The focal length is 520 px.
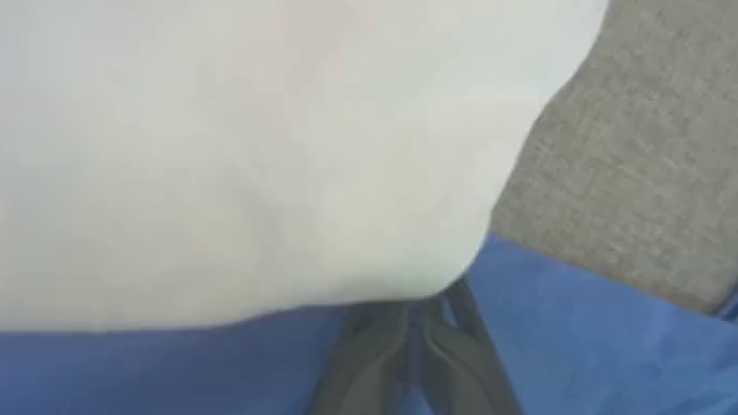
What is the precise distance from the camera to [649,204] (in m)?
0.10

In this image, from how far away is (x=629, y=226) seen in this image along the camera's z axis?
10.2 cm

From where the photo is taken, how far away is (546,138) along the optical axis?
9.7 centimetres

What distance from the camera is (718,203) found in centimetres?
10.5

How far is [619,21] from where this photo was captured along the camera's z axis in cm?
10.0

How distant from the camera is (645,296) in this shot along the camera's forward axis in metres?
0.10

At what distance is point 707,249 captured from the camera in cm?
10.5

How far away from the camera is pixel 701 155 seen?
4.09 inches

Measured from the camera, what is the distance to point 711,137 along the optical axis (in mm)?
104
